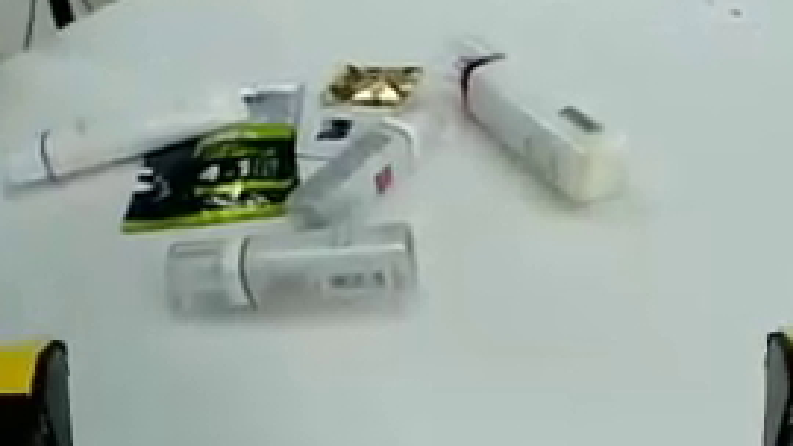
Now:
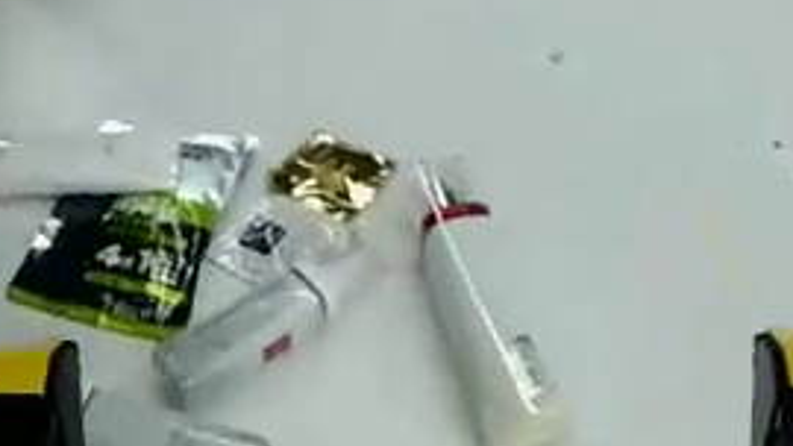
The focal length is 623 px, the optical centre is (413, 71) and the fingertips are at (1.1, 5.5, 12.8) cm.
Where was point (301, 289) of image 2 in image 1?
[389, 132]
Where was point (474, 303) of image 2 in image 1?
[521, 110]
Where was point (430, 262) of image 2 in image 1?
[476, 107]
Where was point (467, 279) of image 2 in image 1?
[510, 96]
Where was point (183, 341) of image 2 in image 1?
[310, 183]
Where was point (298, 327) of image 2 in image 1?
[394, 161]
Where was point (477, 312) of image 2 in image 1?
[525, 116]
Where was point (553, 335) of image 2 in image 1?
[590, 105]
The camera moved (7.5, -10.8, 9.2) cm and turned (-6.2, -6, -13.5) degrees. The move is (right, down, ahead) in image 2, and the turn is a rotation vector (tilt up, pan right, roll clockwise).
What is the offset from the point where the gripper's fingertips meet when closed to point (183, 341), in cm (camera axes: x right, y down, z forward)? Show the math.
Same point in image 1: (310, 183)
Lens distortion: too large to triangulate
Estimated depth ≈ 25.0 cm
Right of the camera ≈ -10.4 cm
Down from the camera ≈ 12.3 cm
From the fingertips = (right, down, depth) - fingertips = (-10.4, 12.3, 25.0) - (1.1, 5.5, 12.8) = (-11.5, 6.8, 12.2) cm
Between the fingers? no
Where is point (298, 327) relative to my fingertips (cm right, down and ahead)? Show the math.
Same point in image 1: (394, 161)
Lens distortion: too large to triangulate
Estimated depth ≈ 27.3 cm
Right of the camera ≈ -5.5 cm
Down from the camera ≈ 12.1 cm
From the fingertips = (right, down, depth) - fingertips = (-5.5, 12.1, 27.3) - (1.1, 5.5, 12.8) = (-6.6, 6.6, 14.5) cm
Between the fingers? no
